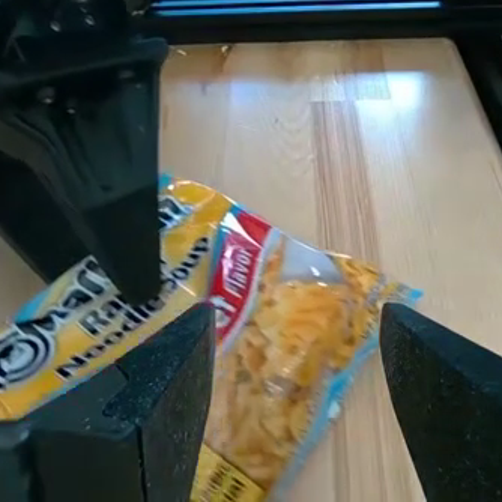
- Are my fingertips within 3 centimeters of the noodle packet?
- No.
